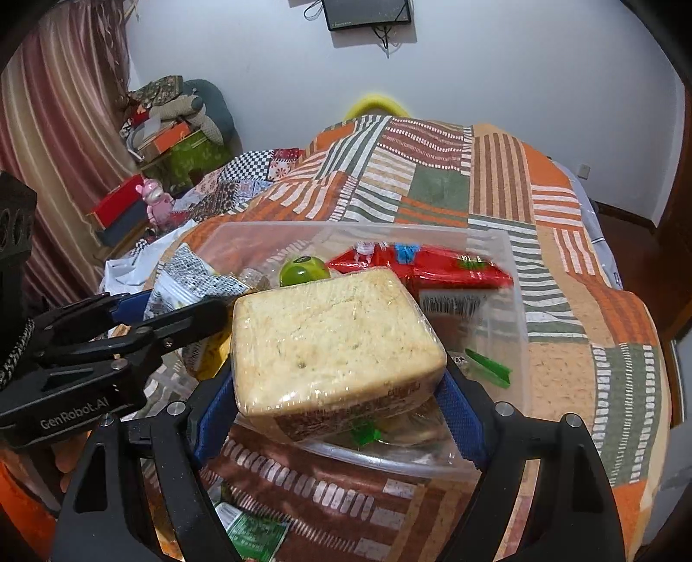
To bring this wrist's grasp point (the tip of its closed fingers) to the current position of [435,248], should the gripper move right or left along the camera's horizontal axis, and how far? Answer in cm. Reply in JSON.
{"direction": "right", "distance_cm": 5.3}

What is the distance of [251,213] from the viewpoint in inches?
14.86

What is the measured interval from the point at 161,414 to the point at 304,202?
404mm

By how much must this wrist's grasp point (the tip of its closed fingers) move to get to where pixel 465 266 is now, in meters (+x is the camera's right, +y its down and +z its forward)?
(0.067, -0.047, 0.002)

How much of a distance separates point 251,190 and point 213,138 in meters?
0.826

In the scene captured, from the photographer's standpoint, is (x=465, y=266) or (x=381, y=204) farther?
(x=381, y=204)

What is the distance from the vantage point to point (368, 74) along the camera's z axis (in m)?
1.032

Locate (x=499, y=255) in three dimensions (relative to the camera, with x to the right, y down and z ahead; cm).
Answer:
(10.8, -2.1, 15.6)

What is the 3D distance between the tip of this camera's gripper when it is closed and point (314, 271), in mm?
101

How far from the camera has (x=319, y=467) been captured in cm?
15.0

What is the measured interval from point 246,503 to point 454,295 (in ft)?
0.627

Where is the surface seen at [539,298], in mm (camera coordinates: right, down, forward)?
(214, 13, 227)

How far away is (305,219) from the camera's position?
406 mm

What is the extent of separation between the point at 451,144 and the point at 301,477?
2.080ft

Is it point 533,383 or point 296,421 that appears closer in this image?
point 296,421

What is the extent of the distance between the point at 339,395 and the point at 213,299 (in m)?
0.084

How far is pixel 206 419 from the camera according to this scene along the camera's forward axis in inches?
2.62

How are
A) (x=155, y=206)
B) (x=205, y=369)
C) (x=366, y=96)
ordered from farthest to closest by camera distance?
1. (x=366, y=96)
2. (x=155, y=206)
3. (x=205, y=369)

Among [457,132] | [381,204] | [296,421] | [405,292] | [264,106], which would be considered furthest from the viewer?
[264,106]

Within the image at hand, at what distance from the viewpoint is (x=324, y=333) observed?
95 mm

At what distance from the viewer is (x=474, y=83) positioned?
2.967 feet

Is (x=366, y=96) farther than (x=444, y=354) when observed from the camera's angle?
Yes

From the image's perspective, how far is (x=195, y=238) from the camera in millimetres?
340

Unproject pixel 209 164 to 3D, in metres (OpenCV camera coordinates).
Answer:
(-0.779, -0.737, 1.358)

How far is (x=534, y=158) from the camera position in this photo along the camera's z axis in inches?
15.85

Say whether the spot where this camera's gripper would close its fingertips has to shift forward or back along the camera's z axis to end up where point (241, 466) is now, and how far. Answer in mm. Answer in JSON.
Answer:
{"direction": "forward", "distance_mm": 23}

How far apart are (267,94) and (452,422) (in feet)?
5.518
